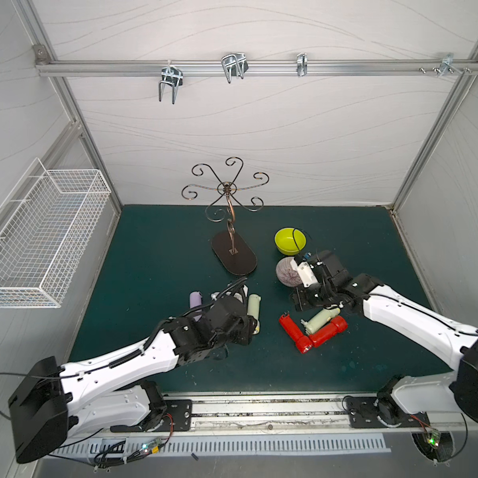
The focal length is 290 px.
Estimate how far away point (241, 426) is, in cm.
73.8
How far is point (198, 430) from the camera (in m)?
0.74
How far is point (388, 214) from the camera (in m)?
1.23
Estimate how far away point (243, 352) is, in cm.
85.9
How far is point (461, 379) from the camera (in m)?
0.44
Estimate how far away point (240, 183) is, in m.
0.86
